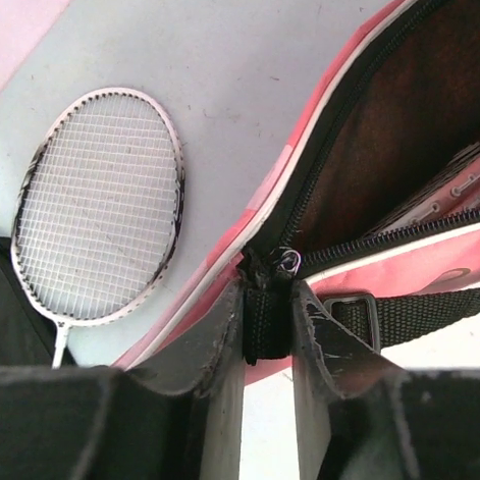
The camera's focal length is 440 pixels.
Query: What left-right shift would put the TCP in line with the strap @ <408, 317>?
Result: Right 5.1 centimetres.
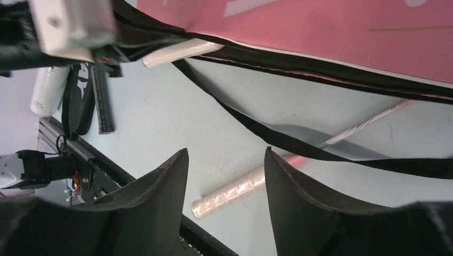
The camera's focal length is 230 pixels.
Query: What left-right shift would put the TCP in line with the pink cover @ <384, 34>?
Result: Right 15.2 centimetres.
